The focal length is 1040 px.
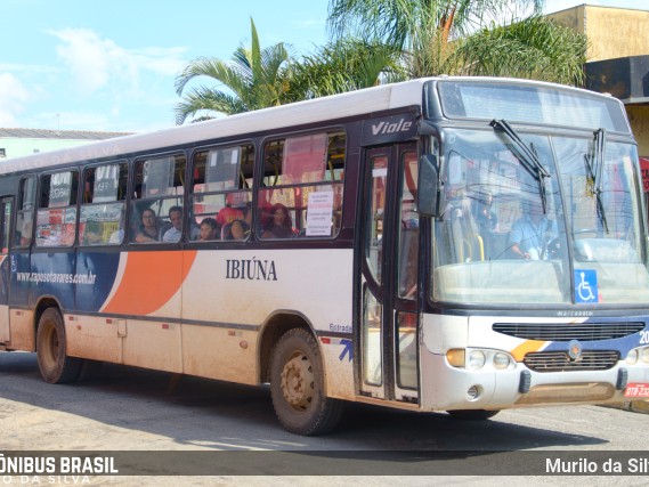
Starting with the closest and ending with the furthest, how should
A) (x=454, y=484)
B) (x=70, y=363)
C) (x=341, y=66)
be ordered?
(x=454, y=484) → (x=70, y=363) → (x=341, y=66)

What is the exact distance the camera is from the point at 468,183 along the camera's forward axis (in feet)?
27.9

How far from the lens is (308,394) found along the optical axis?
32.3ft

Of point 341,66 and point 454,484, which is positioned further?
point 341,66

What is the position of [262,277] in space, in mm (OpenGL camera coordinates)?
(-617, -343, -10391)

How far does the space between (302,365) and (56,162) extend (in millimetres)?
6363

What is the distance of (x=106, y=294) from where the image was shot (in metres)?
13.1

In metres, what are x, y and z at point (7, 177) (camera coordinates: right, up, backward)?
(-4.87, 1.02, -15.86)

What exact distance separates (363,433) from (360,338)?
4.81 ft

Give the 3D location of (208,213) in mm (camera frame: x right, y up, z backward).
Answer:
(-1279, 326, -11398)

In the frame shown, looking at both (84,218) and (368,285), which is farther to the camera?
(84,218)

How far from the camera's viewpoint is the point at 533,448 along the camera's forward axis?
9.37m

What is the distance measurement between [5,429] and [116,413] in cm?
142

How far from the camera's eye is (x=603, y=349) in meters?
8.70

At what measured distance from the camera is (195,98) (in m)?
21.1

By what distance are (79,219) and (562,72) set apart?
29.8 feet

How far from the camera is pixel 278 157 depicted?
1043cm

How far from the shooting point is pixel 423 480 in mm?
7949

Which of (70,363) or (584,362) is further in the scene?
(70,363)

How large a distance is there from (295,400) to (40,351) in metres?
6.02

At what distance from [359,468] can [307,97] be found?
472 inches

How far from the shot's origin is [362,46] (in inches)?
726

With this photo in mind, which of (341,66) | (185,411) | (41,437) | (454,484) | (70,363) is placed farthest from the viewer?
(341,66)
